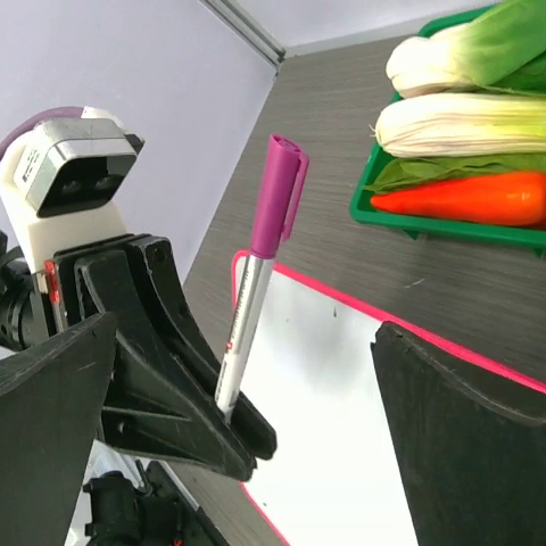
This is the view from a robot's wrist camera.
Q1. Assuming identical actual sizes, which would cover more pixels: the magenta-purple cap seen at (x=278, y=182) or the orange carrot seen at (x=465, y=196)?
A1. the magenta-purple cap

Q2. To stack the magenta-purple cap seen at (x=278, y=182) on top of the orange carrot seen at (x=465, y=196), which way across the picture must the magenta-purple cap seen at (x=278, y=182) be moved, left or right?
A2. right

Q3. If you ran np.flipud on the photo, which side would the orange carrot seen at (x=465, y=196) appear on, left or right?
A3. right

